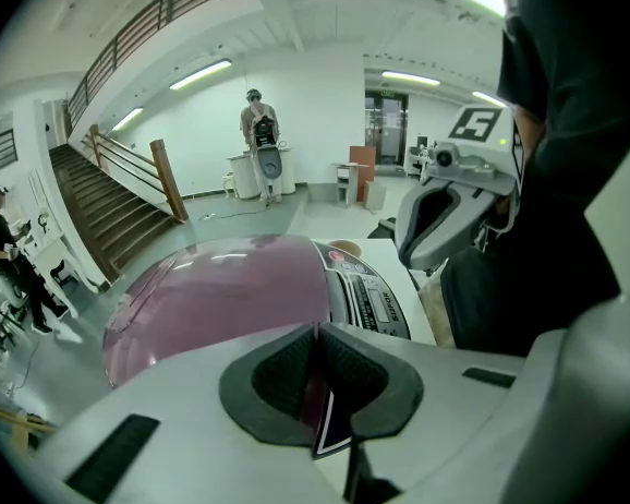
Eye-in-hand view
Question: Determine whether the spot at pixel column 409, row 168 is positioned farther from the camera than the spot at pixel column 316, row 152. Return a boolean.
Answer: true

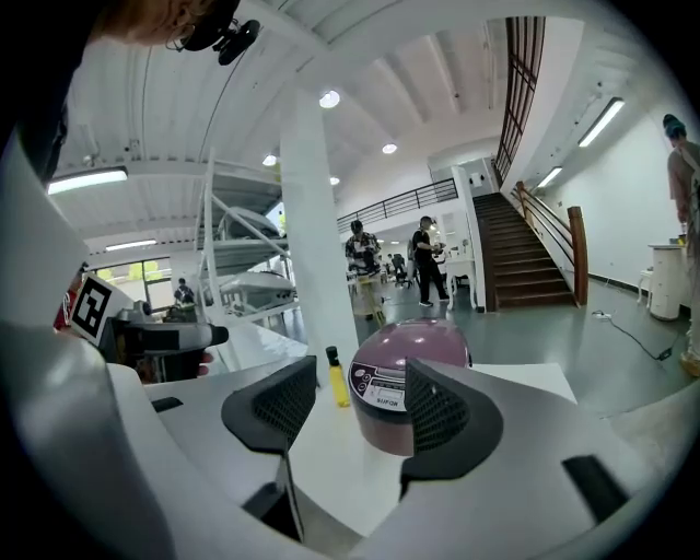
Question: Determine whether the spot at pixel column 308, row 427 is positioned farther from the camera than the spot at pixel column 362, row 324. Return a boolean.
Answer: false

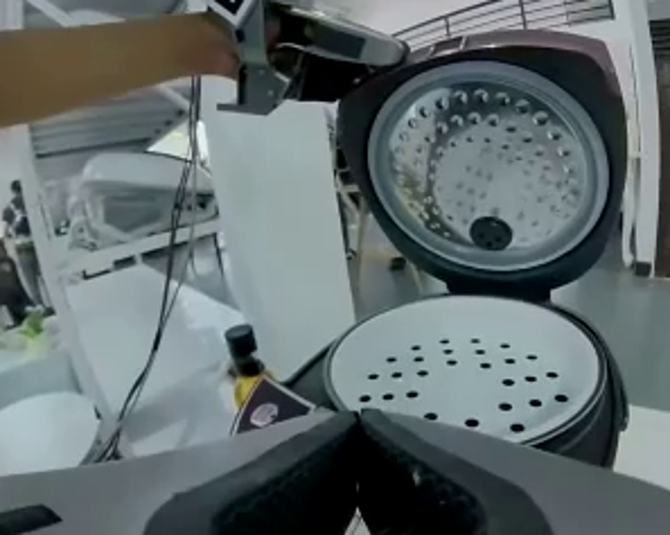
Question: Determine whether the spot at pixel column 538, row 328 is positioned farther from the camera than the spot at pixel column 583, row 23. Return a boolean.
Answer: false

